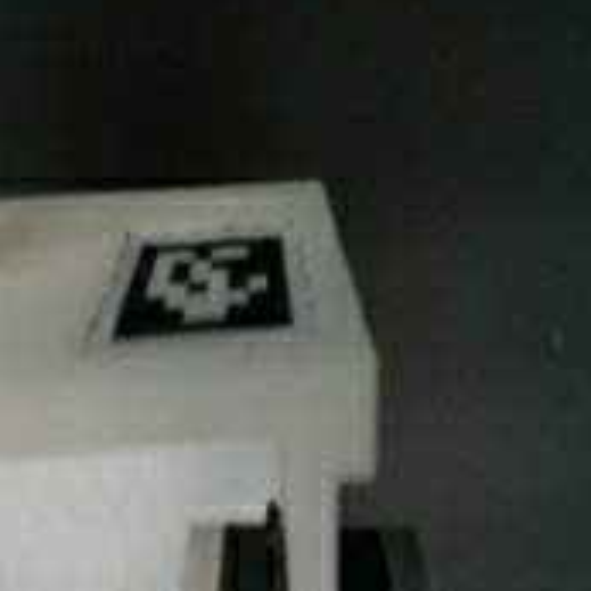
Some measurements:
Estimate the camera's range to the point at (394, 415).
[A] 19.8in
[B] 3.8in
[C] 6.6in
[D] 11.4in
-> C
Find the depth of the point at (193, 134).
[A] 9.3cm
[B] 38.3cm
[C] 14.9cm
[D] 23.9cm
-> C
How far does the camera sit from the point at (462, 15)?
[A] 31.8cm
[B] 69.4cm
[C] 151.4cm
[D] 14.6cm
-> D
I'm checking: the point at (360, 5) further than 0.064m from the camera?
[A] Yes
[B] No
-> A
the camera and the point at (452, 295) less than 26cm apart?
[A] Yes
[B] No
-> A
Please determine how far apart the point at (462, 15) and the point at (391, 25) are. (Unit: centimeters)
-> 1.9cm
